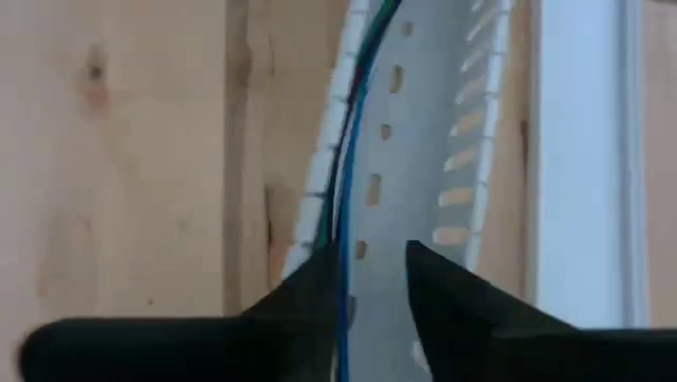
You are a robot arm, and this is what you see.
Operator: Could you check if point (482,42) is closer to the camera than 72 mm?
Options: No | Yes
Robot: No
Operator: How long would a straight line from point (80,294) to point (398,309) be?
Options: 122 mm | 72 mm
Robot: 122 mm
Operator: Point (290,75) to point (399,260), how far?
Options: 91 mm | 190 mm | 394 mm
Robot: 91 mm
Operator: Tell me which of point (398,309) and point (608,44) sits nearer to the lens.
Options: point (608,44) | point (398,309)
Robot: point (398,309)
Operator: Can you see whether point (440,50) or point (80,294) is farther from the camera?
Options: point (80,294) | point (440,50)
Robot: point (440,50)
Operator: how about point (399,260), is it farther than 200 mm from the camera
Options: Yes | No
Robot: No
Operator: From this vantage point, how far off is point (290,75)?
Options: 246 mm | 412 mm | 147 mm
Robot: 147 mm
